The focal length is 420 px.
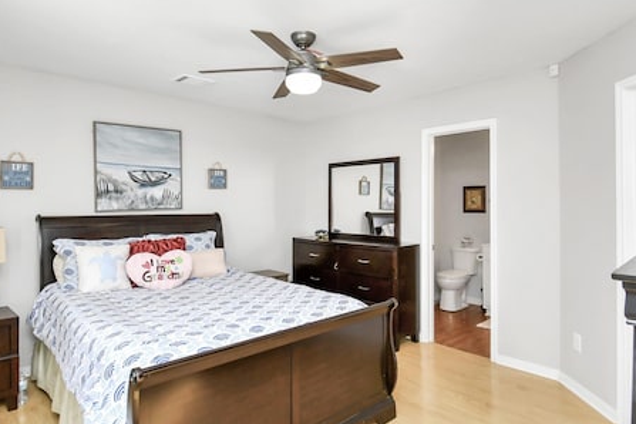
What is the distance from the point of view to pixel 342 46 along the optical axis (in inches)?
110

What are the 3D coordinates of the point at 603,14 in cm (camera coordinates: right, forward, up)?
(167, 246, 115)

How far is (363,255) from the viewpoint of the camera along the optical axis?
4.24m

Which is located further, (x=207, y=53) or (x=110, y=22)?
(x=207, y=53)

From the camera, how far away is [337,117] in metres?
5.02

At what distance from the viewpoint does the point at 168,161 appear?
4.12 m

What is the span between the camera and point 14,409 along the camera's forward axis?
281cm

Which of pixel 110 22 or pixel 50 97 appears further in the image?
pixel 50 97

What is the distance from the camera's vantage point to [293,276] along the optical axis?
5033 millimetres

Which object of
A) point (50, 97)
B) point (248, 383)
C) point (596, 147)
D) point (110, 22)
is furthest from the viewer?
point (50, 97)

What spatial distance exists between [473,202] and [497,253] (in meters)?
2.00

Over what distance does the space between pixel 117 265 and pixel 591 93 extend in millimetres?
3709

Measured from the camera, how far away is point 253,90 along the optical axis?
12.8 feet

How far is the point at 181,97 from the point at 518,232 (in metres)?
3.43

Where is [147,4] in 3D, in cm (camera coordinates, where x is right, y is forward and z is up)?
(-95, 225, 115)

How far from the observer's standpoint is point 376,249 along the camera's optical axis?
4127mm

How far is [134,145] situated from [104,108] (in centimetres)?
41

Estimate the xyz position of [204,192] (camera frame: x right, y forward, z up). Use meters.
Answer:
(-1.23, 4.43, 0.21)

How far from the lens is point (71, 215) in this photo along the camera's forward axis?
3.53m

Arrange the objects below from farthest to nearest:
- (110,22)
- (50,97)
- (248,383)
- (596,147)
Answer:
(50,97), (596,147), (110,22), (248,383)

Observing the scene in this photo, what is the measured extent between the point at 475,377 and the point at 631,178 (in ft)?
6.12

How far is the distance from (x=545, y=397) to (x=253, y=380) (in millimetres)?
2275

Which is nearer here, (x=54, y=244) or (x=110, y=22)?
(x=110, y=22)
